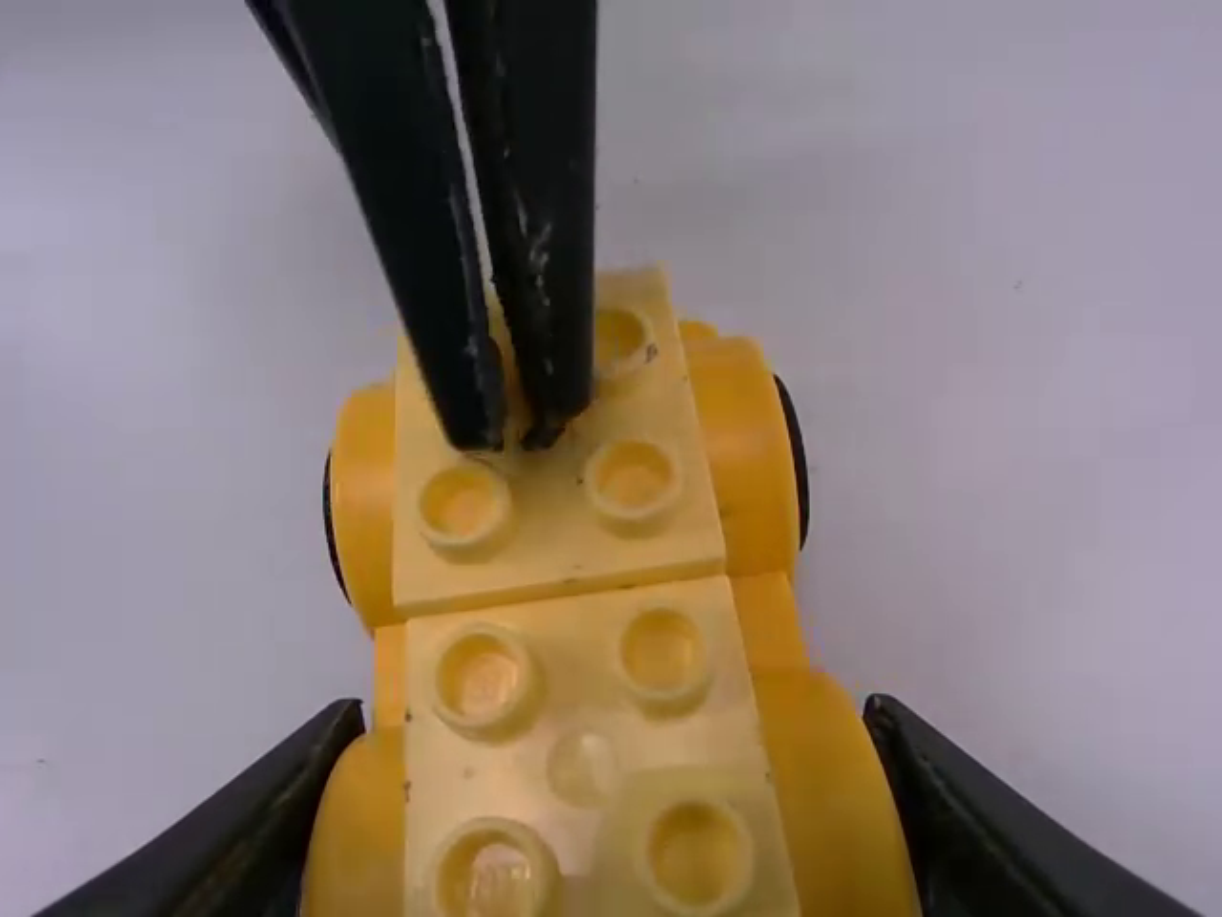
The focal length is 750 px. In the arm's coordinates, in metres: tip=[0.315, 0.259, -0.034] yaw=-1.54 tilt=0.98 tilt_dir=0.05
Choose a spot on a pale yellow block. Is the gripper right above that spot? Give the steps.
Pale yellow block: at (592, 774)
Where the gripper would land: (618, 742)
Error right in the picture ≈ -0.001 m
Error up in the picture ≈ -0.008 m
Picture right, in the arm's axes = (cos(yaw), sin(yaw)) = (cos(-1.54), sin(-1.54)) = (0.031, -1.000)
Picture up, in the arm's axes = (-sin(yaw), cos(yaw)) = (1.000, 0.031)
Move = error right × picture right + error up × picture up = -0.001 × (0.031, -1.000) + (-0.008) × (1.000, 0.031) = (-0.008, 0.001) m
Target = tip + move = (0.315, 0.259) + (-0.008, 0.001) = (0.307, 0.260) m
Distance to move = √((-0.008)² + 0.001²) = 0.008 m
Lined up (within 0.02 m)? 0.008 < 0.02, so yes
